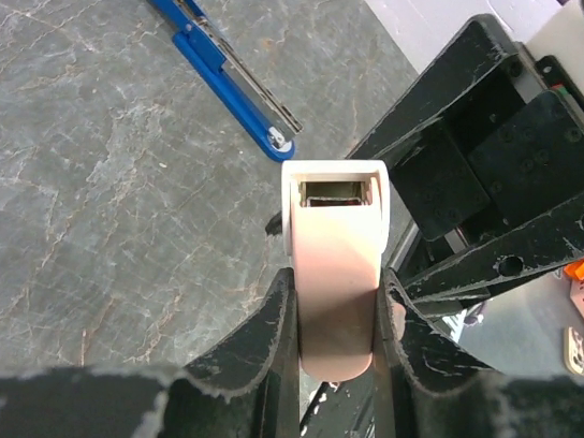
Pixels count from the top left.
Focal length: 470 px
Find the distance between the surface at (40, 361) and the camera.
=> around 29.2 centimetres
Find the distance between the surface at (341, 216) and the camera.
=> around 11.6 centimetres
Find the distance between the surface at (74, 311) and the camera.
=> around 31.2 centimetres
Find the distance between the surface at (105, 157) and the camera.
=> around 36.2 centimetres
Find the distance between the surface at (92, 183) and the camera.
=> around 34.9 centimetres
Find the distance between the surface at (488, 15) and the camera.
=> around 16.8 centimetres
